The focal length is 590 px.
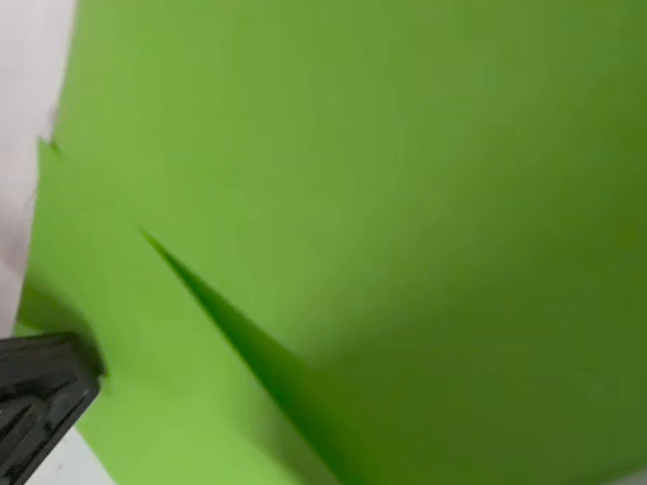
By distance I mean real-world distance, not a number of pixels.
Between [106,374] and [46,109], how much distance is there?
6.7 cm

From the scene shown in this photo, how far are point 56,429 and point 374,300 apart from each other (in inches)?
3.79

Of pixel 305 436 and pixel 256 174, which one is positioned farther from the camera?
pixel 305 436

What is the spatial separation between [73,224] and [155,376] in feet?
0.122

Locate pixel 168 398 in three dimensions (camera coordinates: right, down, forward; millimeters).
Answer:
(-36, 33, 132)

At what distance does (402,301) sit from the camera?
0.086 m

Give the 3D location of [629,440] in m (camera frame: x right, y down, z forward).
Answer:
(0.034, 0.021, 0.077)

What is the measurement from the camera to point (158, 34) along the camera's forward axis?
0.084 meters

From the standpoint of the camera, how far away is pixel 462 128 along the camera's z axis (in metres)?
0.069

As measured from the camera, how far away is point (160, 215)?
0.341ft

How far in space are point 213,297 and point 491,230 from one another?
53mm

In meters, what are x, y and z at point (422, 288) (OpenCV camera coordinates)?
(0.012, 0.005, 0.083)

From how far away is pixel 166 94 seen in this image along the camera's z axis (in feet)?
0.290

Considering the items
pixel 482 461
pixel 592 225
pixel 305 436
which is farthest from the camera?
pixel 305 436

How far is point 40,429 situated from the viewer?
0.453ft

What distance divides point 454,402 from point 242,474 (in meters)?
0.059

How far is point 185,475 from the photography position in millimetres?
143

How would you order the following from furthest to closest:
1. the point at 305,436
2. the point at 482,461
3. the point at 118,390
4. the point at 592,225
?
1. the point at 118,390
2. the point at 305,436
3. the point at 482,461
4. the point at 592,225

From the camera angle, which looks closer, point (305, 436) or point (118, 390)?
point (305, 436)

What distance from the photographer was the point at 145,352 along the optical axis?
13.0 centimetres

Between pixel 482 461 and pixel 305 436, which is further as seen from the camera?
pixel 305 436

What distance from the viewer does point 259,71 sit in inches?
3.07

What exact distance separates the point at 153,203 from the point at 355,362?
0.143 ft
